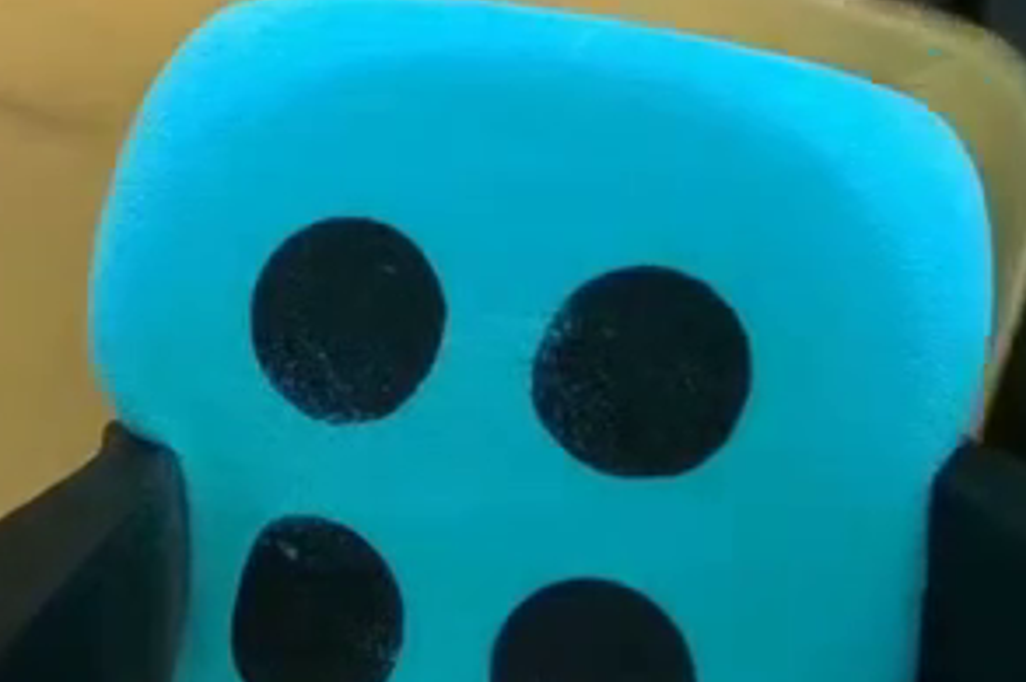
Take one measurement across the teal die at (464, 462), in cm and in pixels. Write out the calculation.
Real span ≈ 6.7 cm
Edge pixels: (115, 408), (922, 533)
Span in the image = √((922 − 115)² + (533 − 408)²) = 817 px
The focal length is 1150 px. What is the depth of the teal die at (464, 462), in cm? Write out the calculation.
Depth = focal length × real span ÷ span in the image = 1150 × 6.7 ÷ 817 = 9.4 cm
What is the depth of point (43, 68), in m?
0.182
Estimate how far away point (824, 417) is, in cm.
9.1
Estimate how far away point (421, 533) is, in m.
0.095
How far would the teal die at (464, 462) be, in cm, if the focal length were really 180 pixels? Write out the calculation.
Depth = focal length × real span ÷ span in the image = 180 × 6.7 ÷ 817 = 1.5 cm
